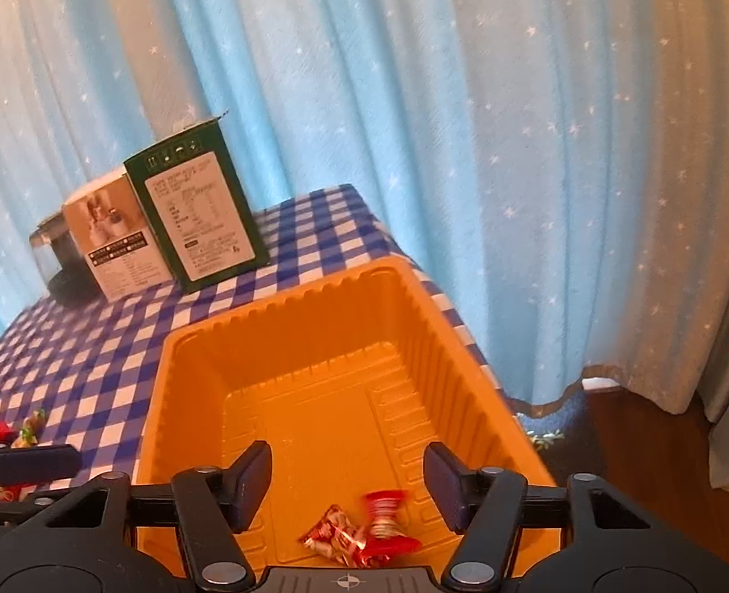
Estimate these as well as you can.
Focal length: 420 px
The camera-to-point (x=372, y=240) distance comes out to 52.8 centimetres.
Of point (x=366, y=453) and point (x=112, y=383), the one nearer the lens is point (x=366, y=453).
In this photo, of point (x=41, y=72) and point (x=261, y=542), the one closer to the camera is point (x=261, y=542).
